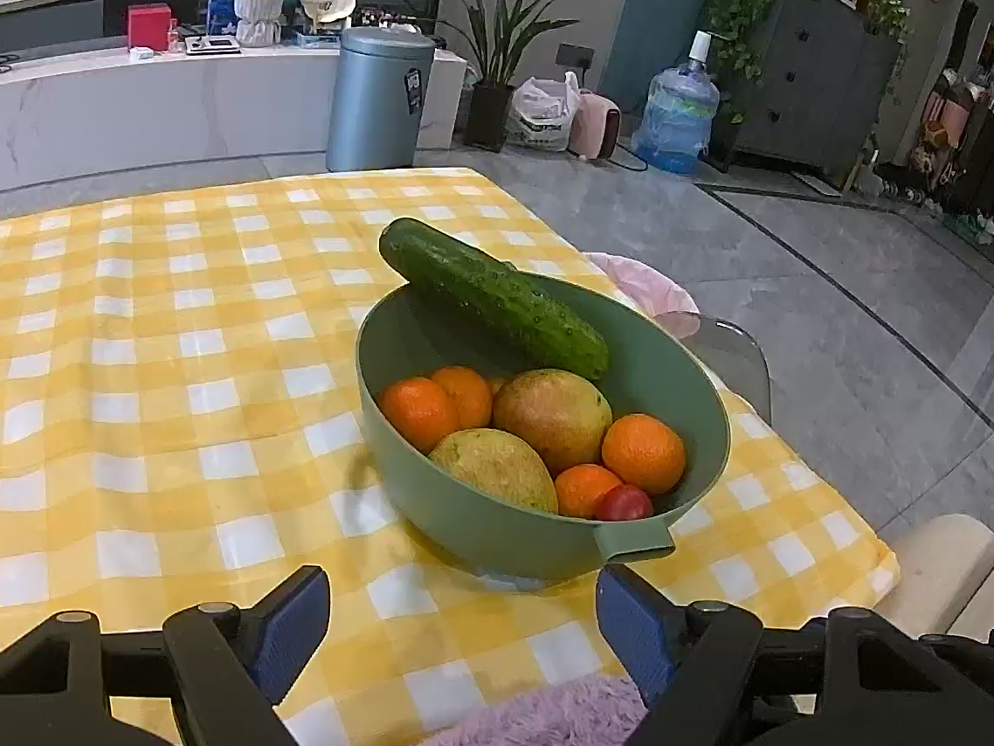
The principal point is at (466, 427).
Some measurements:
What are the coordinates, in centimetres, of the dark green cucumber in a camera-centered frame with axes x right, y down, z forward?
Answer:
(1.4, -6.6, 34.2)
